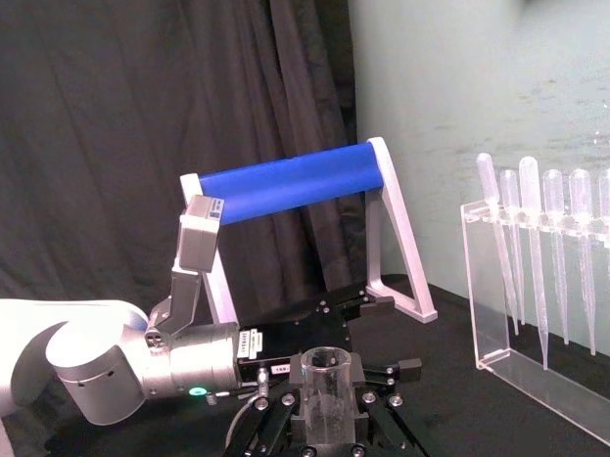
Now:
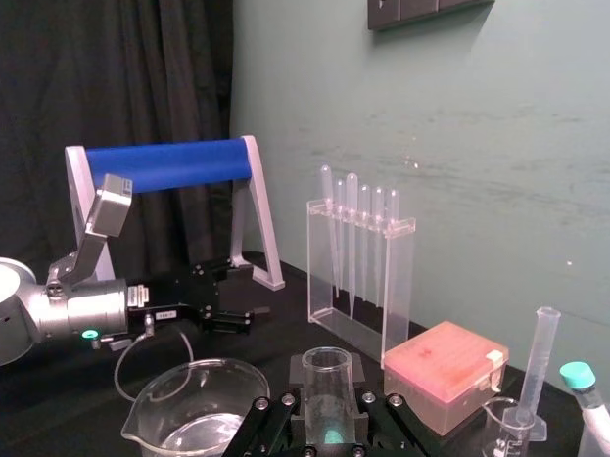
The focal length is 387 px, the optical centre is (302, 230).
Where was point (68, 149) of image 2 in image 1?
[182, 178]
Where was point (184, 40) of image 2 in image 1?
[300, 53]
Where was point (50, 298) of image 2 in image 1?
[151, 350]
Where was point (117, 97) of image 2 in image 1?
[245, 127]
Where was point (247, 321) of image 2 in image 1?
[390, 380]
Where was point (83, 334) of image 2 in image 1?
[190, 391]
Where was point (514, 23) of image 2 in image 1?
out of view
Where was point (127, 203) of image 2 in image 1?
[214, 228]
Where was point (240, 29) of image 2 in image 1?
[359, 36]
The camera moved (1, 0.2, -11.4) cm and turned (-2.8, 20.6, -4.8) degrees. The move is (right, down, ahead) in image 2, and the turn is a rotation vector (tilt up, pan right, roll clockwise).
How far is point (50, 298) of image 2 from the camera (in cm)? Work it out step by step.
Match in image 1: (151, 350)
Lens distortion: small
With the camera's turn undone = (151, 350) rotated by (2.8, -20.6, 4.8) degrees = (-53, 334)
Shift in x = -53 - 50 = -103 px
Pixels from centre = -53 - 302 = -355 px
Depth = (focal length × move right - pixels from centre × move ahead) / shift = (387 × 1 - (-355) × (-11.4)) / (-103) = (387 - 4047) / (-103) = -3660 / (-103) = 35.5 cm
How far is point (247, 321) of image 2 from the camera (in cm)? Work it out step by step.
Match in image 1: (390, 380)
Lens distortion: small
With the camera's turn undone = (390, 380) rotated by (2.8, -20.6, 4.8) degrees = (237, 358)
Shift in y = 358 - 321 = 37 px
Pixels from centre = 358 - 230 = 128 px
Depth = (focal length × move down - pixels from centre × move ahead) / shift = (387 × 0.2 - 128 × (-11.4)) / 37 = (77.4 - (-1459.2)) / 37 = 1536.6 / 37 = 41.5 cm
